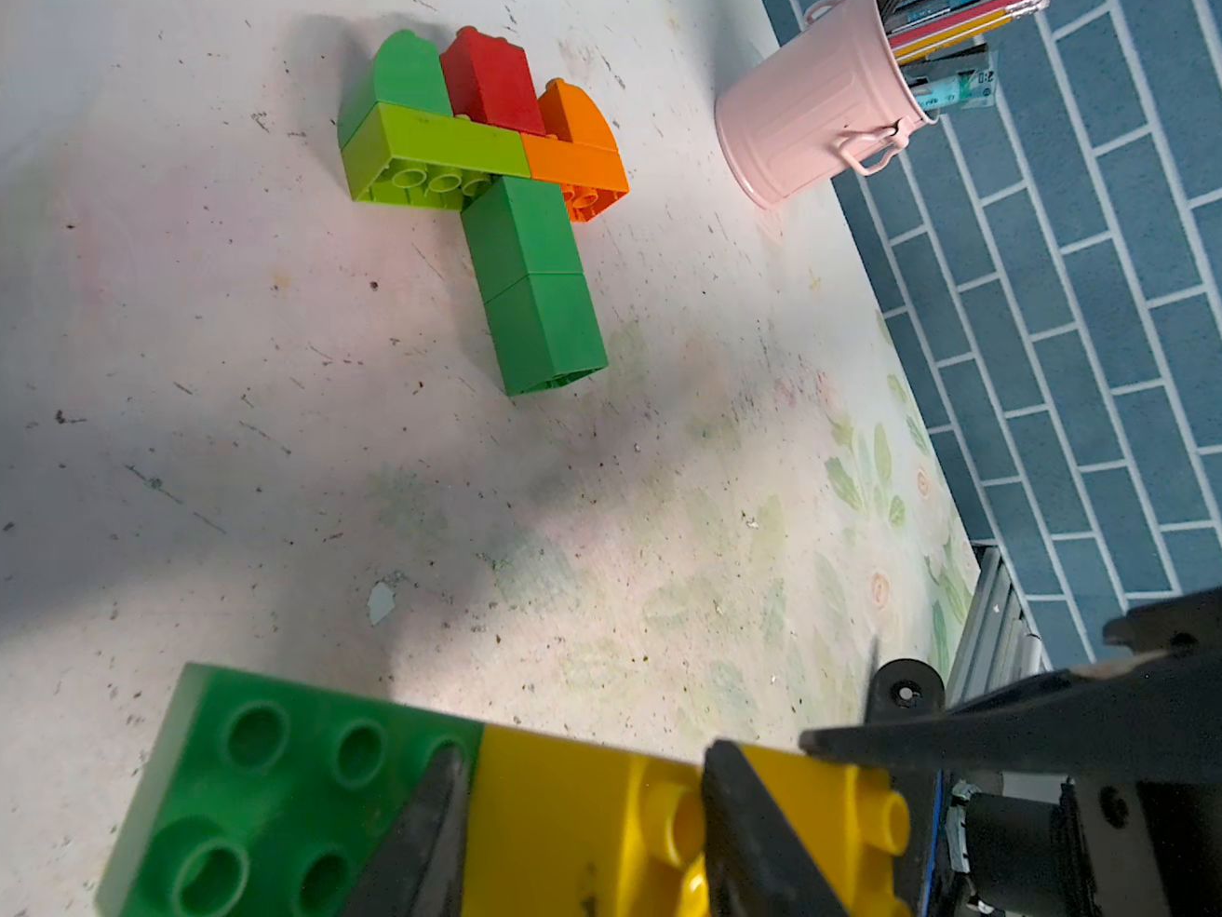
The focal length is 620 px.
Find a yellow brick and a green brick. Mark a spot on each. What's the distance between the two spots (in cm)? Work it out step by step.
Yellow brick: at (582, 817), depth ~ 8.3 cm
Green brick: at (402, 81), depth ~ 22.5 cm
Difference in the image plane ~ 17.1 cm
Depth difference = 22.5 - 8.3 = 14.2 cm
Total distance = sqrt(difference in the image plane**2 + depth difference**2) = sqrt(17.1**2 + 14.2**2) = 22.2 cm
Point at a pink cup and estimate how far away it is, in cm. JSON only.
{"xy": [824, 108], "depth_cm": 40.6}
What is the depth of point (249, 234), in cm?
20.7
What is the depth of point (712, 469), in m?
0.352
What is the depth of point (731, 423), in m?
0.376
